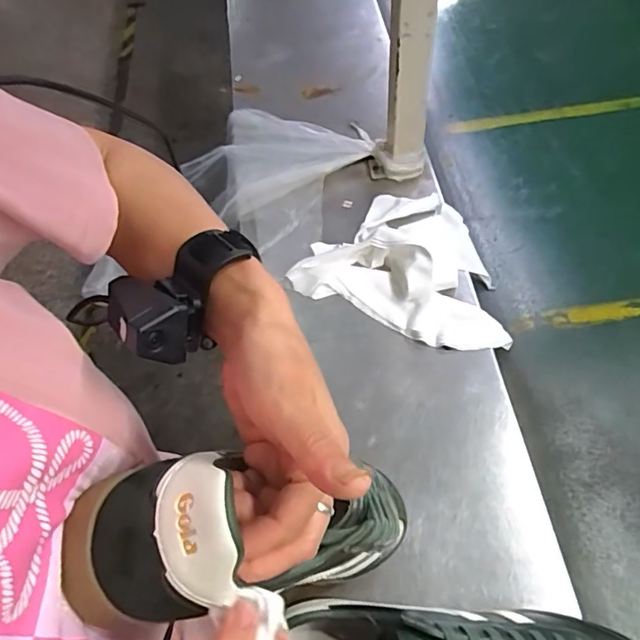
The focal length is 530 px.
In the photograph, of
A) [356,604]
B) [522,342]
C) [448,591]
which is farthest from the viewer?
[522,342]

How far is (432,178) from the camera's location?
73.4 cm

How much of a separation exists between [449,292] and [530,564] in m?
0.292

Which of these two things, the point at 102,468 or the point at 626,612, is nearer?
the point at 102,468

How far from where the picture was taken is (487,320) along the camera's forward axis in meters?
0.595

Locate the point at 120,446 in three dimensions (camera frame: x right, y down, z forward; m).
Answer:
(-0.114, 0.072, 0.301)

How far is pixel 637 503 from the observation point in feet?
1.690

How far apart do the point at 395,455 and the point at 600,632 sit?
214 mm

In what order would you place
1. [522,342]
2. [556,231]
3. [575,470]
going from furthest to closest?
[556,231]
[522,342]
[575,470]

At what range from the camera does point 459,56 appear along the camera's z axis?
90.8 centimetres

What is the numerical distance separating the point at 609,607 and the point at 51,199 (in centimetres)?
54.7

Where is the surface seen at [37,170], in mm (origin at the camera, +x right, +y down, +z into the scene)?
(-156, -82, 292)

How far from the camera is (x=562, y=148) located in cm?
78.2

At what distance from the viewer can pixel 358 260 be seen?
64.8 centimetres

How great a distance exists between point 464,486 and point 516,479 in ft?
0.172

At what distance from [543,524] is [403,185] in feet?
1.481

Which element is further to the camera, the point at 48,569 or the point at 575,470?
the point at 575,470

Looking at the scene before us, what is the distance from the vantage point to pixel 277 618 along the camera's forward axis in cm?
25.4

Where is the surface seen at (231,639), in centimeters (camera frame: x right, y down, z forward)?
(-3.9, 14.1, 23.3)

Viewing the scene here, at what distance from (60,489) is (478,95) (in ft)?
2.725

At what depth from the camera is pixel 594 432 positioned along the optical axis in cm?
55.1

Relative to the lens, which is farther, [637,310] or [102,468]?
[637,310]

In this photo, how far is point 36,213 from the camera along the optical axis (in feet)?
0.938
